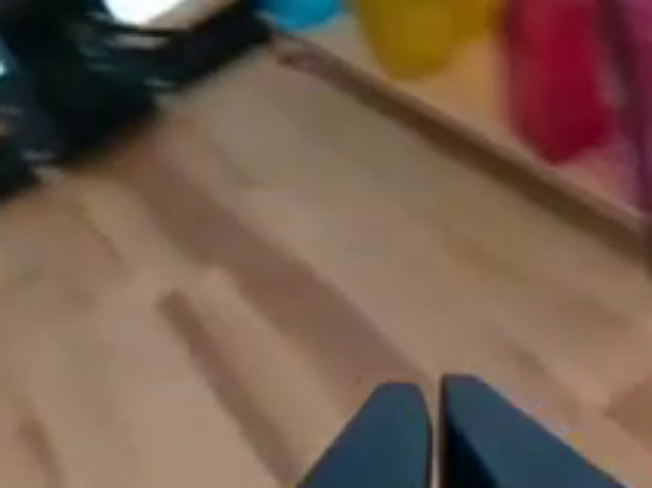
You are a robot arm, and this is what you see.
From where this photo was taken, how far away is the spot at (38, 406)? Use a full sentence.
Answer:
In this image, the depth of the spot at (38, 406) is roughly 57.2cm.
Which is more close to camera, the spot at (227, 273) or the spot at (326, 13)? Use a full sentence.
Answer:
Looking at the spot at (227, 273) and the spot at (326, 13), what sits nearer the lens is the spot at (227, 273).
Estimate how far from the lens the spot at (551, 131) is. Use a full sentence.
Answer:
The spot at (551, 131) lies at roughly 49.0cm from the camera.
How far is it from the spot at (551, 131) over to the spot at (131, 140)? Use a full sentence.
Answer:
The estimated distance from the spot at (131, 140) to the spot at (551, 131) is 37.8cm.
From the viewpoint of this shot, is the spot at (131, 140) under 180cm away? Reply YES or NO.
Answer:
YES
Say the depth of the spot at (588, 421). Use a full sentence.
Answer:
The camera is separated from the spot at (588, 421) by 43.5cm.
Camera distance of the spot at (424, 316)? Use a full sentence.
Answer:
The camera sees the spot at (424, 316) at a depth of 51.7cm.
